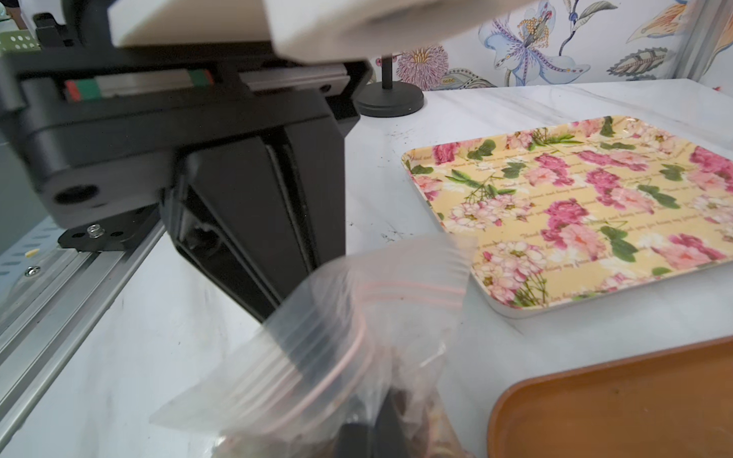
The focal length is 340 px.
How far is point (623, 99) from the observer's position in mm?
483

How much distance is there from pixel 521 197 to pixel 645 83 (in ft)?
1.36

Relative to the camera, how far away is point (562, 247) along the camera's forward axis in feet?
0.85

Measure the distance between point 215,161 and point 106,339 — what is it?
0.722ft

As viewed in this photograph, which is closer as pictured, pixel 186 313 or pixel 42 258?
pixel 186 313

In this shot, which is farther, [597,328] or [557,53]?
[557,53]

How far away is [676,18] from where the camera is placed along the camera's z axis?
0.54 m

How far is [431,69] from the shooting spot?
595 millimetres

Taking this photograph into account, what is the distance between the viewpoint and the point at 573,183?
1.055ft

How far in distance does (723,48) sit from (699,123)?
0.779ft

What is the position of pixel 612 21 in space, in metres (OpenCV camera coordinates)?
(0.408, -0.321, 0.544)

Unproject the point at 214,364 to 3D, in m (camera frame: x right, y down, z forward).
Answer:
(-0.092, 0.076, 0.208)

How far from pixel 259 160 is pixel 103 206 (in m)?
0.03

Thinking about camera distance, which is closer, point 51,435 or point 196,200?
point 196,200

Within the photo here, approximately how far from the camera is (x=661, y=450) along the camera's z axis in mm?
157

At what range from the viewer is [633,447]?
159 mm

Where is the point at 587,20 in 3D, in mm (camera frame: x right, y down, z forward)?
(366, -322, 544)

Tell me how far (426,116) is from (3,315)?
464 mm

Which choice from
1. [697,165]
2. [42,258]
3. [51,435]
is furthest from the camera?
[697,165]

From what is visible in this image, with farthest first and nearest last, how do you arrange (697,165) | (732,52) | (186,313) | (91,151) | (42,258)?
(732,52) > (697,165) > (42,258) > (186,313) > (91,151)

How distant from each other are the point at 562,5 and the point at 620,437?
1.974ft

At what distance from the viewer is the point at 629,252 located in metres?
0.25

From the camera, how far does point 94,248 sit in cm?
29.5
